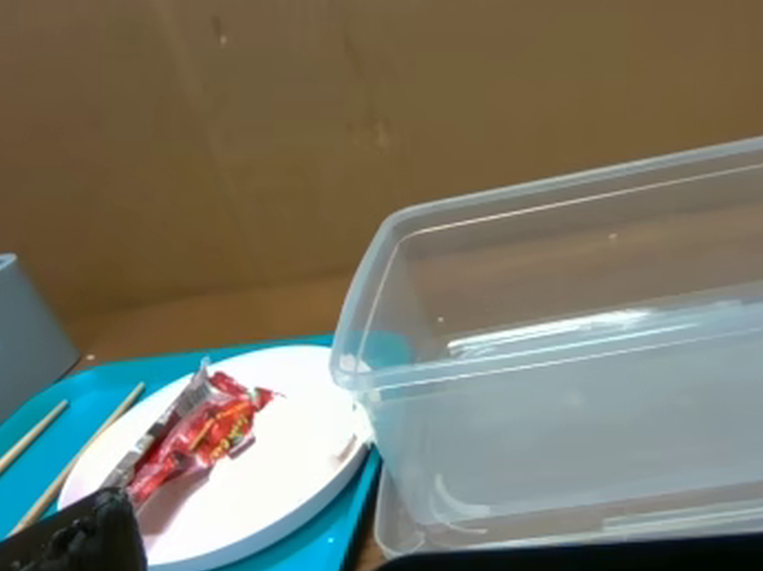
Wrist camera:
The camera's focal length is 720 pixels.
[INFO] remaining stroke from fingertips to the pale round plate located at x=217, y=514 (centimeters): 22.0
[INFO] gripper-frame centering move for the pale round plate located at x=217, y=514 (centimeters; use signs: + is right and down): [-14.2, 21.0]
